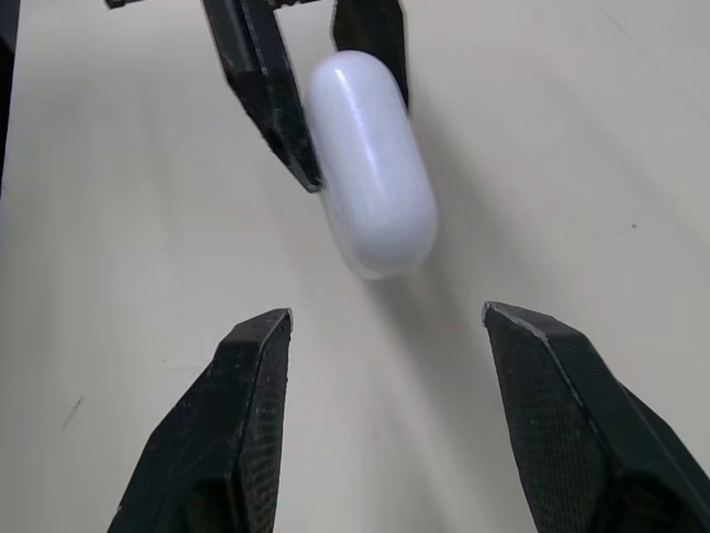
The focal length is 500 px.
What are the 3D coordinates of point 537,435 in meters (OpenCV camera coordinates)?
(0.028, 0.026, 0.077)

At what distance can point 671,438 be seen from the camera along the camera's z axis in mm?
63

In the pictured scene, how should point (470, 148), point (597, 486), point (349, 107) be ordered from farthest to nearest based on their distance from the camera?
point (470, 148) > point (349, 107) > point (597, 486)

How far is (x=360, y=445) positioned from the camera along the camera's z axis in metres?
0.190

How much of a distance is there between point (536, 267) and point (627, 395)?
16.6 cm

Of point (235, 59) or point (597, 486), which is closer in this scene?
point (597, 486)

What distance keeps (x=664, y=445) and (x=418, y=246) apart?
0.191 ft

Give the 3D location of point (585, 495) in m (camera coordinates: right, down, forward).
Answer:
(0.030, 0.030, 0.063)

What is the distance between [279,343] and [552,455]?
47 mm

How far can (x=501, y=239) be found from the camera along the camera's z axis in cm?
23.4

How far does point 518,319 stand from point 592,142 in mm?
216

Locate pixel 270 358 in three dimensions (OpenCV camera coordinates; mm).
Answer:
(-14, 15, 80)

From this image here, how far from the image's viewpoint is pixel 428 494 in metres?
0.181

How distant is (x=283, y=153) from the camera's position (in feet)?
0.392

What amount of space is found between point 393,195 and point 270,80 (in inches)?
1.66

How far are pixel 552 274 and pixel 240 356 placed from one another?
0.183m

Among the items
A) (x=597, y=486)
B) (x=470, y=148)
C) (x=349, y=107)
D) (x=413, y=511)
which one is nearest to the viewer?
(x=597, y=486)

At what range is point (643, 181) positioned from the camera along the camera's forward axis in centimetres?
25.1

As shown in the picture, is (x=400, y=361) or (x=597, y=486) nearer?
(x=597, y=486)

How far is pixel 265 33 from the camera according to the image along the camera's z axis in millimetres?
120

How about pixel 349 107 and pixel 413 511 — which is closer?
pixel 349 107

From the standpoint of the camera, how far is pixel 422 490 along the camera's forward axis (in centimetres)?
18.2

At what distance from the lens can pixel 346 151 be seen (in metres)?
0.110
